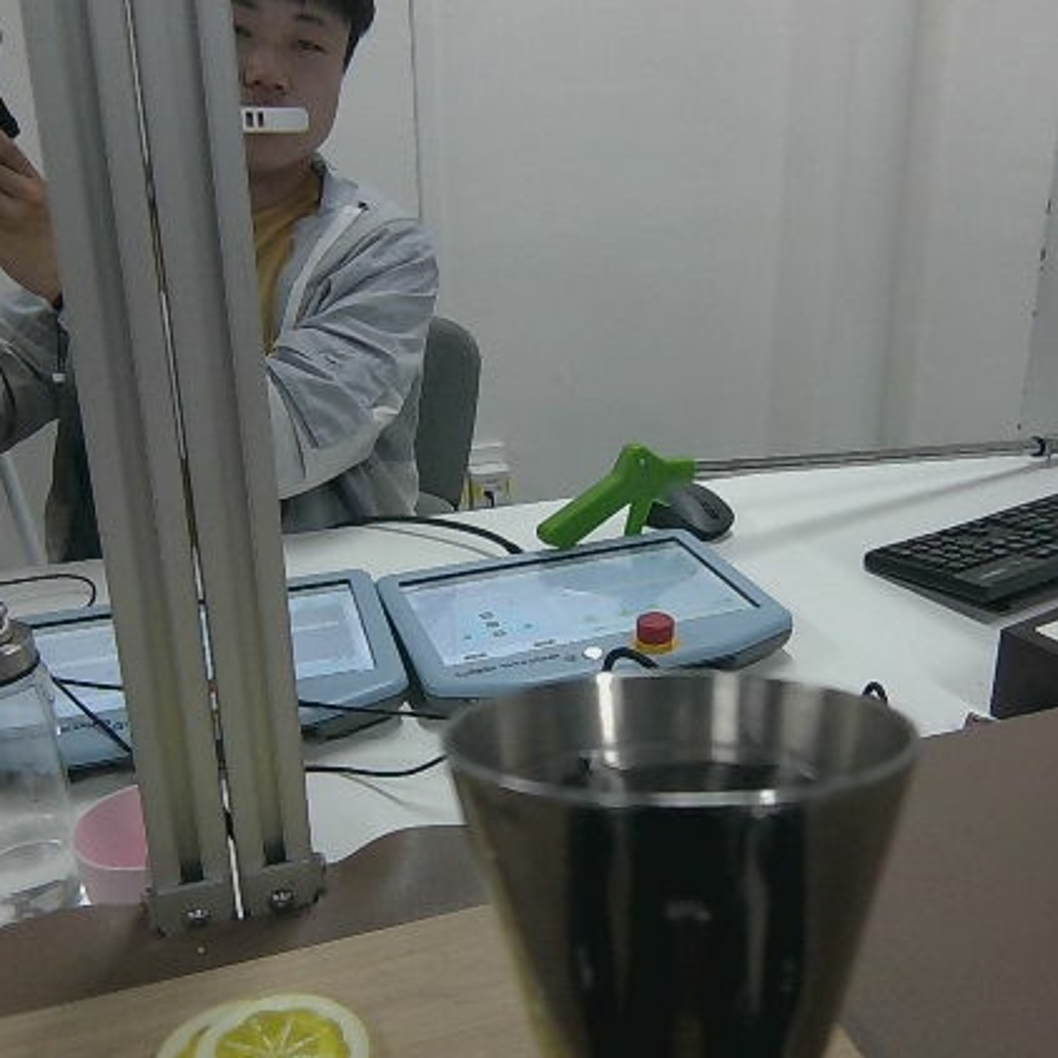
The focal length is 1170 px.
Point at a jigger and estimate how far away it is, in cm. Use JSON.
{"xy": [683, 831], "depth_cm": 9.5}
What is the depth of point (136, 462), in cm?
40.7
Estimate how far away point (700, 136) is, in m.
2.52
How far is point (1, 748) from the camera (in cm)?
59.3
